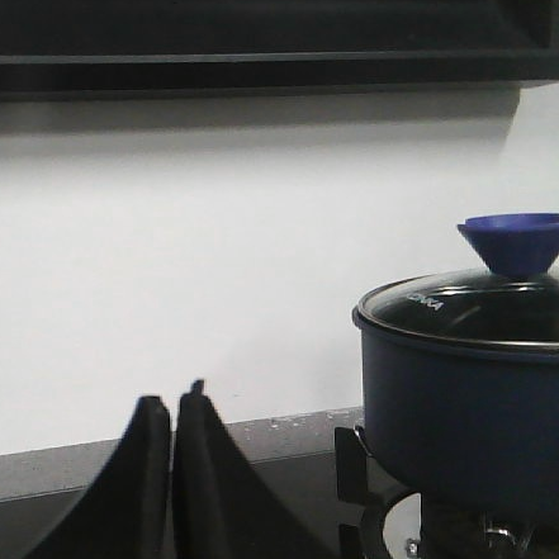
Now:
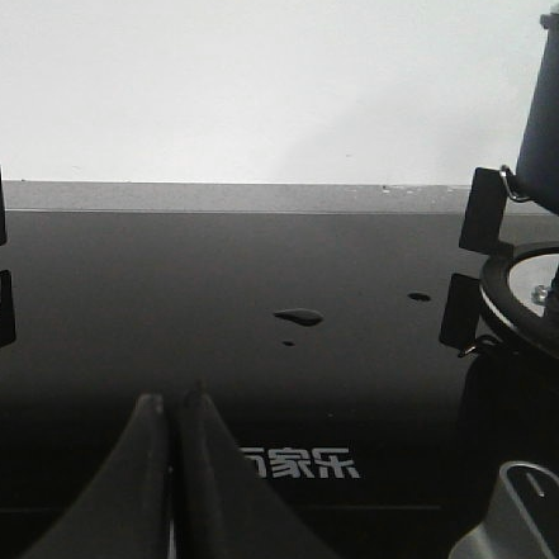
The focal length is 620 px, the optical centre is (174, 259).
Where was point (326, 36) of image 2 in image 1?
[197, 297]
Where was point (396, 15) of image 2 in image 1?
[252, 275]
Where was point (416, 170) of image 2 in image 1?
[298, 400]
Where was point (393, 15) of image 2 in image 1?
[250, 275]
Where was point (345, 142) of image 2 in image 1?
[230, 384]
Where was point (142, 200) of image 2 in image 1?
[45, 474]
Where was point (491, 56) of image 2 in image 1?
[337, 298]
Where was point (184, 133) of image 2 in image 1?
[81, 396]
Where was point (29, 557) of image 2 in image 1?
on the gripper
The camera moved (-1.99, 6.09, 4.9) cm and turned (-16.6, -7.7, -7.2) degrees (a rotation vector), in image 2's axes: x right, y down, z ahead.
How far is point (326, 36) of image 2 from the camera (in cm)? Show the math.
Match in image 1: (197, 297)
Lens distortion: small
Corrected for the turn = (197, 297) rotated by (16.6, 7.7, 7.2) degrees = (290, 122)
Shift in y = 122 - 36 = 86 px
Pixels from centre = 122 - 259 = -137 px
Depth = (focal length · move down - pixels from centre · move ahead) / shift = (620 · 6.09 - (-137) · 4.9) / 86 = (3775.8 - (-671.3)) / 86 = 4447.1 / 86 = 51.7 cm
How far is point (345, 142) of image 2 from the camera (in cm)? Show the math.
Match in image 1: (230, 384)
Lens distortion: small
Corrected for the turn = (230, 384) rotated by (16.6, 7.7, 7.2) degrees = (309, 215)
Shift in y = 215 - 142 = 73 px
Pixels from centre = 215 - 259 = -44 px
Depth = (focal length · move down - pixels from centre · move ahead) / shift = (620 · 6.09 - (-44) · 4.9) / 73 = (3775.8 - (-215.6)) / 73 = 3991.4 / 73 = 54.7 cm
